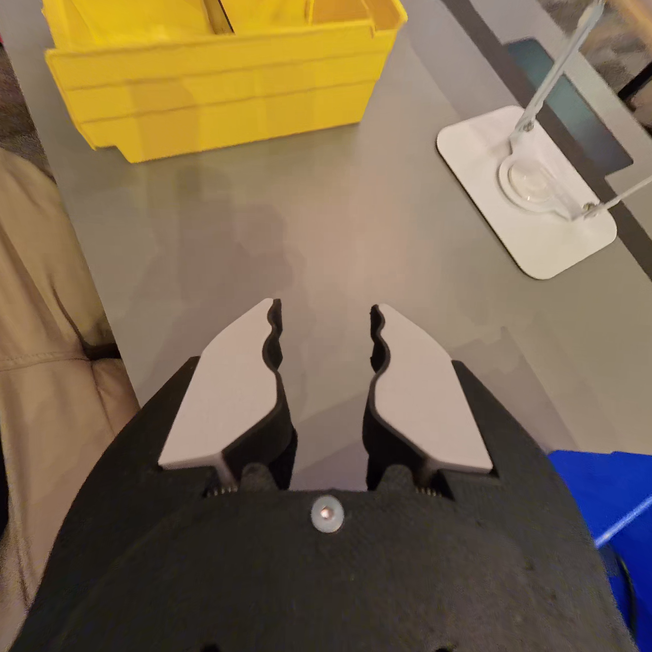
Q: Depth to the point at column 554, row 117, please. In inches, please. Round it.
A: 15
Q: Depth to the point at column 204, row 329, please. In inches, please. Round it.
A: 10
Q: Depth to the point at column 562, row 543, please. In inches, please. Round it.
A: 2
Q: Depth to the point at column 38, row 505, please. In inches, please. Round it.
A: 8
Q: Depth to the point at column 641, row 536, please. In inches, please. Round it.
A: 9
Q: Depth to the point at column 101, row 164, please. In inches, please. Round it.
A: 11
